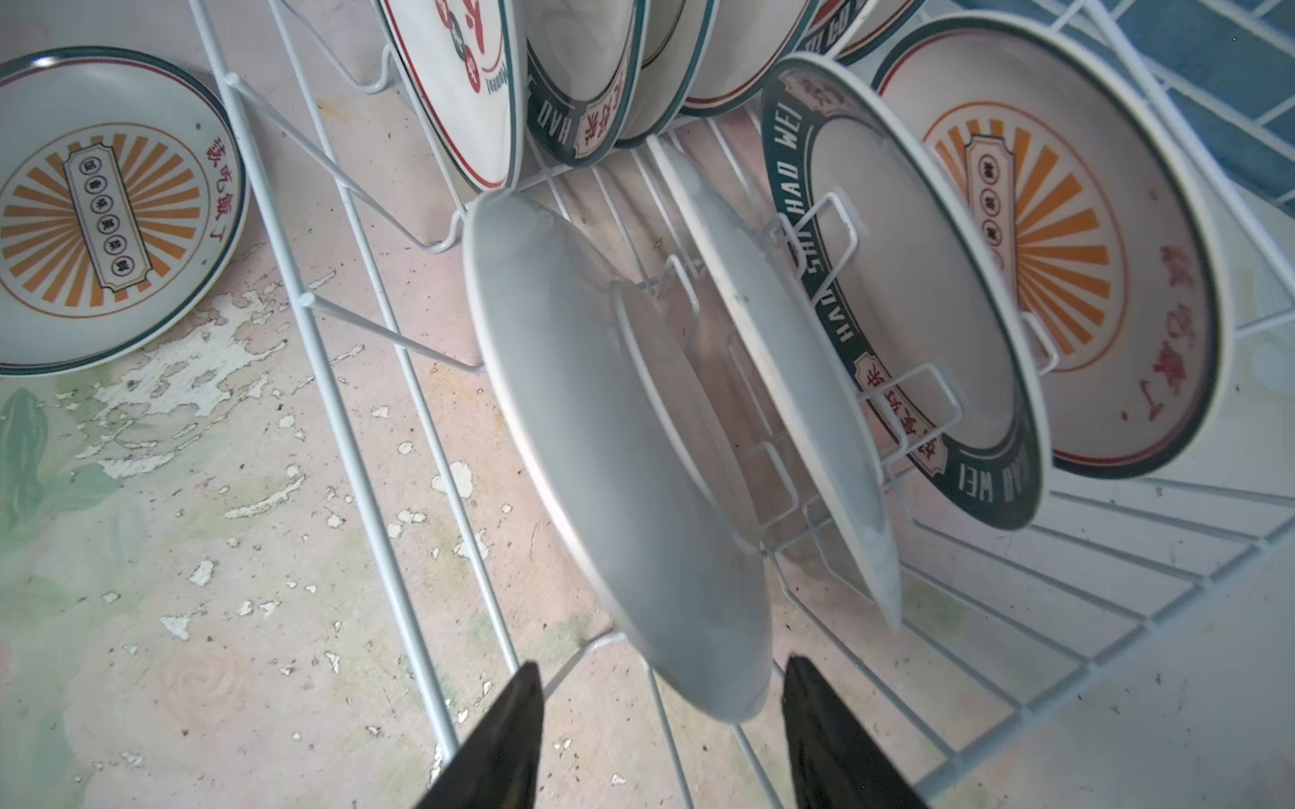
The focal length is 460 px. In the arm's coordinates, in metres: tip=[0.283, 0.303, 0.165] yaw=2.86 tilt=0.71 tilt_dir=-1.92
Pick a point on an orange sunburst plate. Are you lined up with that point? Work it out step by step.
Orange sunburst plate: pixel (1063, 244)
Spot straight below the gripper: (653, 685)
Error right in the picture ≈ 0.148 m
Error up in the picture ≈ 0.123 m
Picture right, in the arm's axes = (cos(yaw), sin(yaw)) = (cos(2.86), sin(2.86)) = (-0.961, 0.278)
Picture up, in the arm's axes = (-sin(yaw), cos(yaw)) = (-0.278, -0.961)
Move = error right × picture right + error up × picture up = 0.148 × (-0.961, 0.278) + 0.123 × (-0.278, -0.961) = (-0.176, -0.077) m
Target = tip + move = (0.283, 0.303) + (-0.176, -0.077) = (0.107, 0.226) m
Length of the move = √((-0.176)² + (-0.077)²) = 0.192 m
Lined up (within 0.02 m)? 0.192 ≥ 0.02, so no
